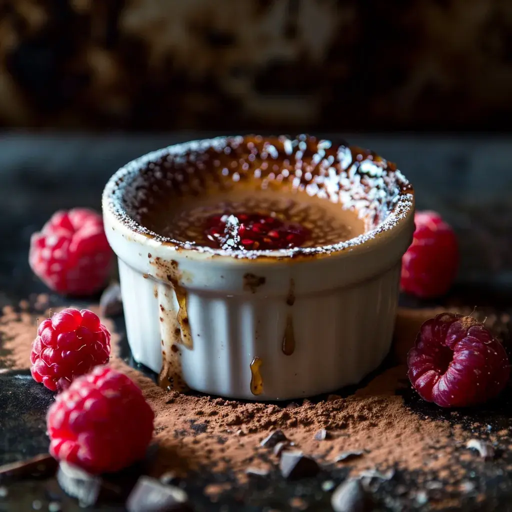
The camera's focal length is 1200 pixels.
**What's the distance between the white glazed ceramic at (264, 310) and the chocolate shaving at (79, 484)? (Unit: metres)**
0.063

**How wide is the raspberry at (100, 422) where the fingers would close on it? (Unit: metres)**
0.023

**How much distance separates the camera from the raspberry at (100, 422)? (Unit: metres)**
0.271

